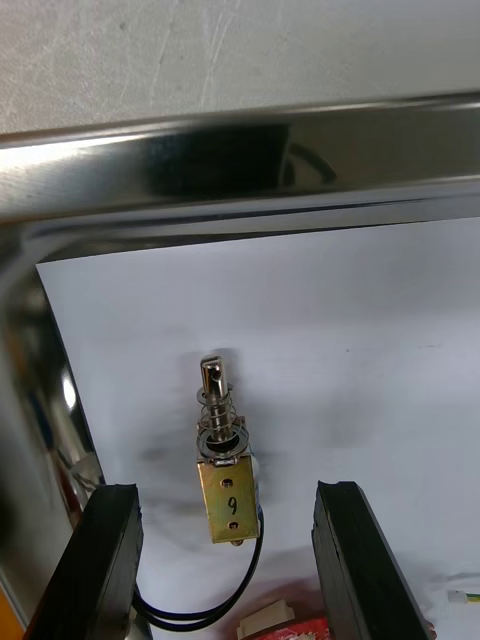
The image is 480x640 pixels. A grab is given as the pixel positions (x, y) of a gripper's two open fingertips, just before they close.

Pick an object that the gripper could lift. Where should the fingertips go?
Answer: [[156, 447], [292, 435]]

